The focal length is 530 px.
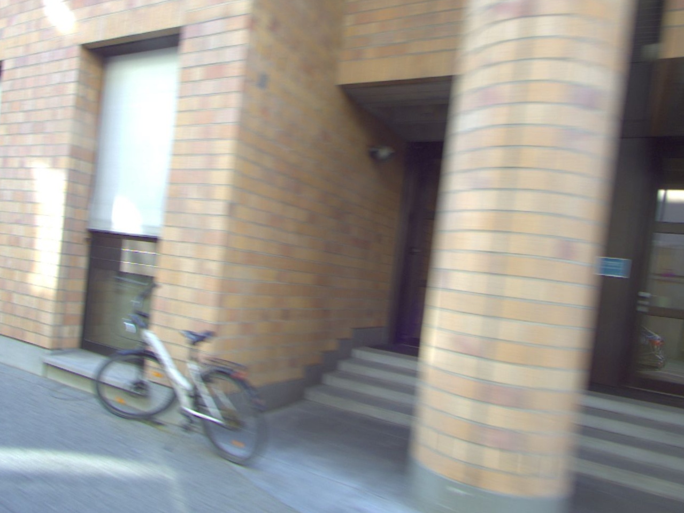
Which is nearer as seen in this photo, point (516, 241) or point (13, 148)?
point (516, 241)

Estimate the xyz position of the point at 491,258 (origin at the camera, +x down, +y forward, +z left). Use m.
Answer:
(0.01, 3.30, -0.91)

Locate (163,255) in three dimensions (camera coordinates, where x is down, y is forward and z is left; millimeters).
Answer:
(-6, 4713, 1628)

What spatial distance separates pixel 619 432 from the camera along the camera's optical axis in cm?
518

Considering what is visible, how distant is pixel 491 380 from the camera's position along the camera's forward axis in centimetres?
321

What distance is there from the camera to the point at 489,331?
325cm

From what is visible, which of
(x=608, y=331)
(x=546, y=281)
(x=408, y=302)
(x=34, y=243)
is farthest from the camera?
(x=408, y=302)

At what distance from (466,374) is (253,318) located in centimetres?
224

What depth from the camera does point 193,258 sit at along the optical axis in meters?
4.56

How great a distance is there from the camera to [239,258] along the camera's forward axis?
463 centimetres

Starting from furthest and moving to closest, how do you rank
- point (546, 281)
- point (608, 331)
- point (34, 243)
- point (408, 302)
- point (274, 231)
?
point (408, 302), point (608, 331), point (34, 243), point (274, 231), point (546, 281)

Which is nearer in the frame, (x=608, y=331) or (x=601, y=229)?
(x=601, y=229)

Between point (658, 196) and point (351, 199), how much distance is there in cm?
378

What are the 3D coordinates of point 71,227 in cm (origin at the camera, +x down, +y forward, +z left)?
(-31, 555, 292)

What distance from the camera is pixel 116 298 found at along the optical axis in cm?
582

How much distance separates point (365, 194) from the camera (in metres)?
6.80

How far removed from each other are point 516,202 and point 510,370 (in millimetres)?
965

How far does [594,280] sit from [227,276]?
277 centimetres

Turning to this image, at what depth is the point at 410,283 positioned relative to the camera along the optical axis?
812 cm

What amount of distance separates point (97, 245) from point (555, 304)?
4754 millimetres

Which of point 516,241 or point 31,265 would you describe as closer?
point 516,241

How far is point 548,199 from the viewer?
3.21m

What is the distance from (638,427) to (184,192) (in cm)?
473
